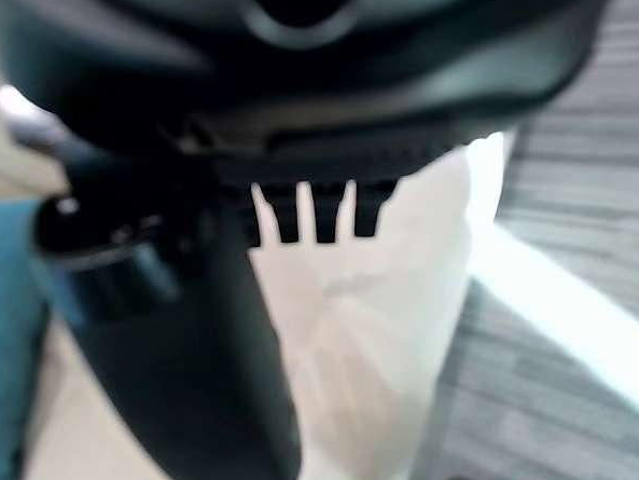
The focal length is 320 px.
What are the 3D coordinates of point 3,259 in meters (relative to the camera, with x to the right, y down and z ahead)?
(-0.372, 0.023, 0.383)

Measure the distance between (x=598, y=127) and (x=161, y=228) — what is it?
0.884m

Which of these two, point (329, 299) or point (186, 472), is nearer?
point (186, 472)

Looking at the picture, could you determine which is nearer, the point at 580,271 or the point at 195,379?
the point at 195,379

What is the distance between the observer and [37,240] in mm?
65

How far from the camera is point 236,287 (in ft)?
0.272

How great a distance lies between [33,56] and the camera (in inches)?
1.81

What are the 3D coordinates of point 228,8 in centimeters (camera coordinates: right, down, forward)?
(-1.2, -3.0, 4.3)

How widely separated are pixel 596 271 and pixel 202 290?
0.704 meters

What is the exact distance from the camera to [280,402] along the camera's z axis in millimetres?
105

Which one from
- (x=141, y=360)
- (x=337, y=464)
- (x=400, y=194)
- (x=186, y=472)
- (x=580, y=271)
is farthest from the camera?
(x=580, y=271)

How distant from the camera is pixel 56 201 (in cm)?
6.9

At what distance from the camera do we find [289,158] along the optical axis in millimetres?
64

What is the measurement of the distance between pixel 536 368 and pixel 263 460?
0.589 metres

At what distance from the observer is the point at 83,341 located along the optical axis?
0.069 metres

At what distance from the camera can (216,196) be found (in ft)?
0.250

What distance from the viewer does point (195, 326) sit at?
0.074 meters

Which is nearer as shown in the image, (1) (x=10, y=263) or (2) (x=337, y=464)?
(2) (x=337, y=464)

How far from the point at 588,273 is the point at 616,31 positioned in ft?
2.000

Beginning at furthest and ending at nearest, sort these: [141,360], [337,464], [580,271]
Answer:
1. [580,271]
2. [337,464]
3. [141,360]

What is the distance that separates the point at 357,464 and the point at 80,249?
29.6 cm

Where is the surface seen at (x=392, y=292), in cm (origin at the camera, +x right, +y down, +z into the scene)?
(7.0, 5.1, 31.0)

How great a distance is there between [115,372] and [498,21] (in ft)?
0.319
